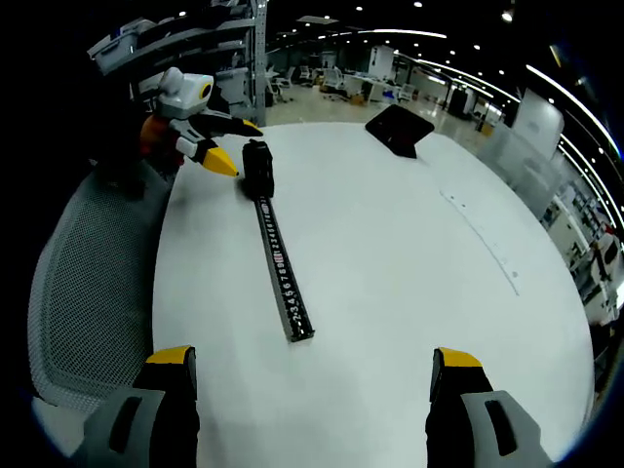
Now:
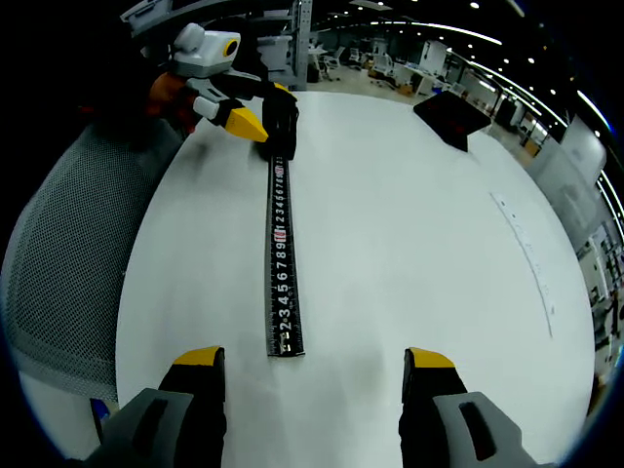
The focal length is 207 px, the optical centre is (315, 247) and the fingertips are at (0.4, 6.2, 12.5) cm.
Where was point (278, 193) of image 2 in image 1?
[269, 227]
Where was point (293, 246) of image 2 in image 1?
[290, 264]
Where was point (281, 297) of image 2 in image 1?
[289, 299]
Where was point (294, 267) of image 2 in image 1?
[294, 278]
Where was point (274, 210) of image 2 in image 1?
[269, 240]
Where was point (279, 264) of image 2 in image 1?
[283, 278]
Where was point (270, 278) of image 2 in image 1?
[279, 288]
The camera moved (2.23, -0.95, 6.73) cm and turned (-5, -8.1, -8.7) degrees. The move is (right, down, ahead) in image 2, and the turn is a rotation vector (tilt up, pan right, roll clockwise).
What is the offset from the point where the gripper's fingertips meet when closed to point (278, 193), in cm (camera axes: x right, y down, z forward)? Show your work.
Match in image 1: (269, 227)
Lens distortion: small
Corrected for the turn = (269, 227) rotated by (5, 8.1, 8.7) degrees = (303, 205)
Shift in x = 303 − 278 = 25 px
Pixels from centre = 303 − 315 = -12 px
Depth = (focal length × move right − pixels from centre × move ahead) / shift = (207 × 2.23 − (-12) × 6.73) / 25 = (461.61 − (-80.76)) / 25 = 542.37 / 25 = 21.7 cm
Right of the camera ≈ -4.0 cm
Down from the camera ≈ -5.9 cm
Offset = (right, down, depth) − fingertips = (-4.0, -5.9, 21.7) − (0.4, 6.2, 12.5) = (-4.4, -12.1, 9.2) cm
Between the fingers? no
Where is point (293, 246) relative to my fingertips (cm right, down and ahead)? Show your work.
Match in image 1: (290, 264)
Lens distortion: small
Corrected for the turn = (290, 264) rotated by (5, 8.1, 8.7) degrees = (318, 244)
Shift in x = 318 − 293 = 25 px
Pixels from centre = 318 − 315 = 3 px
Depth = (focal length × move right − pixels from centre × move ahead) / shift = (207 × 2.23 − 3 × 6.73) / 25 = (461.61 − 20.19) / 25 = 441.42 / 25 = 17.7 cm
Right of the camera = (x − centre x) × depth / focal length = (293 − 315) × 17.7 / 207 = -1.9 cm
Down from the camera = (y − centre y) × depth / focal length = (246 − 247) × 17.7 / 207 = -0.1 cm
Offset = (right, down, depth) − fingertips = (-1.9, -0.1, 17.7) − (0.4, 6.2, 12.5) = (-2.3, -6.3, 5.2) cm
Between the fingers? no
